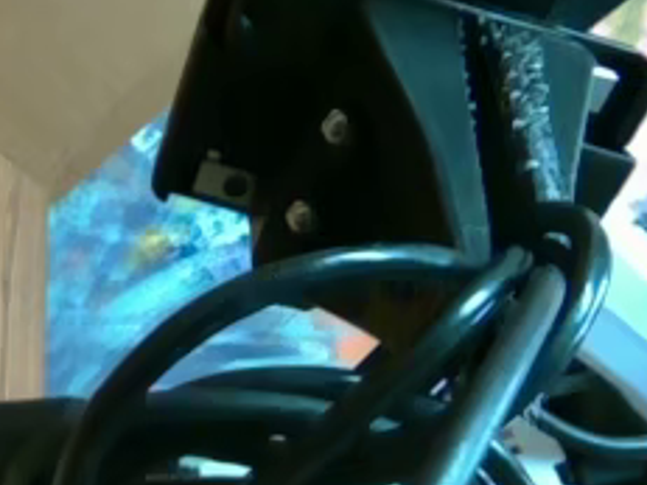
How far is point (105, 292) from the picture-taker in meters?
1.098

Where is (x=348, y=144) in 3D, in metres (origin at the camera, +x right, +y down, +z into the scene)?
(0.004, -0.020, 0.193)

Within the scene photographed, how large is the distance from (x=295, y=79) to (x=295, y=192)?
0.025m

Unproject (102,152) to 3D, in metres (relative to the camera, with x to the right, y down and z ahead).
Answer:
(-0.237, -0.097, 0.960)

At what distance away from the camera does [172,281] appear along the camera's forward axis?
111.5 centimetres

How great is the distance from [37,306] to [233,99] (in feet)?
2.122

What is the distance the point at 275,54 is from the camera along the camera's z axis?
7.94 inches

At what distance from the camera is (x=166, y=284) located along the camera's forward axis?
111.5 centimetres

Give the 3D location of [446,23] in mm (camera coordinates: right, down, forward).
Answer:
(23, -43, 194)

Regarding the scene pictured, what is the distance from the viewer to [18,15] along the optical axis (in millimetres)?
853

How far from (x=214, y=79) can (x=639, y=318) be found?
275 millimetres

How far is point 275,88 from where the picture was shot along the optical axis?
0.211 metres

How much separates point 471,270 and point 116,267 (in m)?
0.973

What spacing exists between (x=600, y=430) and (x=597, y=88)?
0.314m

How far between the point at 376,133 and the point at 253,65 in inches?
1.49

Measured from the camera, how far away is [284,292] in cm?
14.1

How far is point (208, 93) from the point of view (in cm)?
21.3

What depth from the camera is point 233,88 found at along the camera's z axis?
0.212 m
